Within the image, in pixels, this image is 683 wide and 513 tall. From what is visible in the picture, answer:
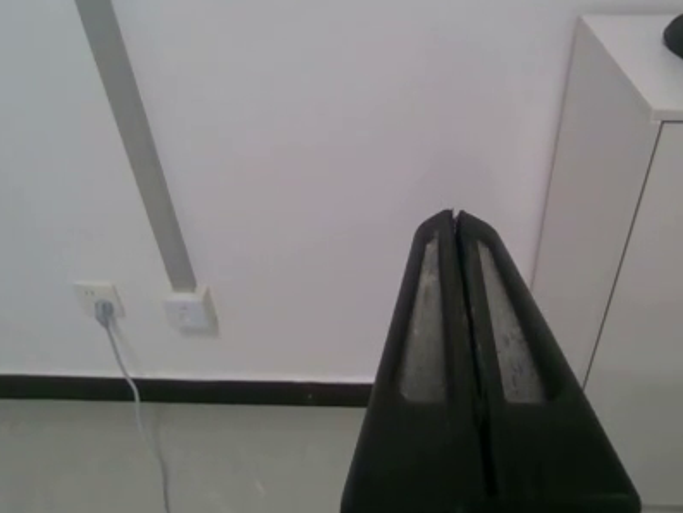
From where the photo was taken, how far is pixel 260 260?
860 mm

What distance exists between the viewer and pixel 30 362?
1.05m

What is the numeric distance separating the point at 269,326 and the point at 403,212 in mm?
311

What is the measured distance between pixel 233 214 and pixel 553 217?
442 millimetres

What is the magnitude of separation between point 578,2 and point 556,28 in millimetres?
36

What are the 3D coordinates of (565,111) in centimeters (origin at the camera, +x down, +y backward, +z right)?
(-17.7, -65.1, 27.2)

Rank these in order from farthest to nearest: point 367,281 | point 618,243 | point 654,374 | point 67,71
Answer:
point 367,281 > point 67,71 > point 654,374 > point 618,243

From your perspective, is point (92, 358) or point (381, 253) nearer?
point (381, 253)

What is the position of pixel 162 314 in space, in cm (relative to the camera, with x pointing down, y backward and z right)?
(9.3, -94.2, -28.5)

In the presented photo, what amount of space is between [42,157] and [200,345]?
14.81 inches

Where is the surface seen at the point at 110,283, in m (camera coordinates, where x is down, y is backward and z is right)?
(0.041, -0.915, -0.354)

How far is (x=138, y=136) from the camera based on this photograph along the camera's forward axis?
0.75 m

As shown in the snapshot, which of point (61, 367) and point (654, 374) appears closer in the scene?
point (654, 374)

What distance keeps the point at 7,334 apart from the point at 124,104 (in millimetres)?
519

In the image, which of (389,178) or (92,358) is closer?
(389,178)

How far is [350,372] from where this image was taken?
1.00m

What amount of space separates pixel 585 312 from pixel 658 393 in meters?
0.14

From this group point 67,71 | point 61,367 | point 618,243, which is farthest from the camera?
point 61,367

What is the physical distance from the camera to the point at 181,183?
79.4 cm

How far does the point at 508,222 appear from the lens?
0.78 m

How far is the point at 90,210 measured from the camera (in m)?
0.83

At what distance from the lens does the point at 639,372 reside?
584 mm

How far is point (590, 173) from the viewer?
0.56 m
